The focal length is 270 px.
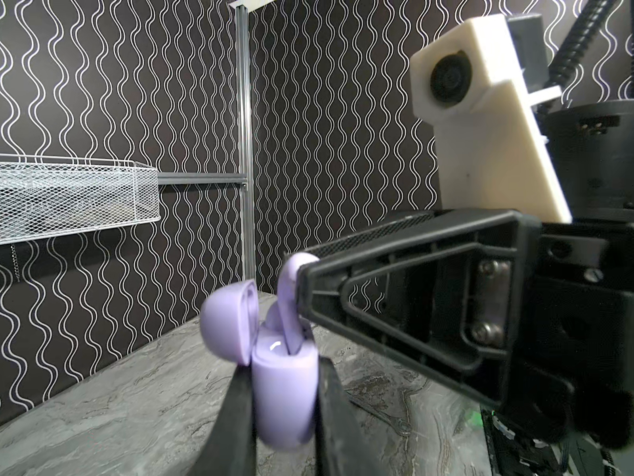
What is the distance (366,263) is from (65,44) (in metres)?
0.744

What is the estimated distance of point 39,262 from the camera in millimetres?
464

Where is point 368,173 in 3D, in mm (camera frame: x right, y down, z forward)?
(147, -180, 799)

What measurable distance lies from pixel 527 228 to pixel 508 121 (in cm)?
4.2

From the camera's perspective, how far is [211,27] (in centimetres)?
78.7

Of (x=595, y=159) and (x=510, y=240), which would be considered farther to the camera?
(x=595, y=159)

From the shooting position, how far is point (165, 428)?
43.6cm

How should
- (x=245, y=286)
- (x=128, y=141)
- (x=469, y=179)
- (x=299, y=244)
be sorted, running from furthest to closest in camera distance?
(x=299, y=244) → (x=128, y=141) → (x=469, y=179) → (x=245, y=286)

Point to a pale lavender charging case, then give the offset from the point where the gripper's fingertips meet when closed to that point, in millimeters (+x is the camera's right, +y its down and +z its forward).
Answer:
[284, 395], offset (2, -6, -22)

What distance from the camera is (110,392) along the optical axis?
0.498m

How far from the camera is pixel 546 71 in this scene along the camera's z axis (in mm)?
117

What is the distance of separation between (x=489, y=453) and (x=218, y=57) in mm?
1108

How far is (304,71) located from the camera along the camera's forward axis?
0.828 meters

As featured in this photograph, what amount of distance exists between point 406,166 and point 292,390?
0.753 meters

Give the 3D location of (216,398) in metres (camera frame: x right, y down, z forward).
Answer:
(-0.194, 0.283, 0.503)

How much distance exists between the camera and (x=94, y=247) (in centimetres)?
55.2

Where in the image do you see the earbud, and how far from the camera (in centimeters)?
(288,296), 8.8 centimeters

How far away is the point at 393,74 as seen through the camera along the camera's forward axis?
719 mm

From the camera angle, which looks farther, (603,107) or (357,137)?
(357,137)
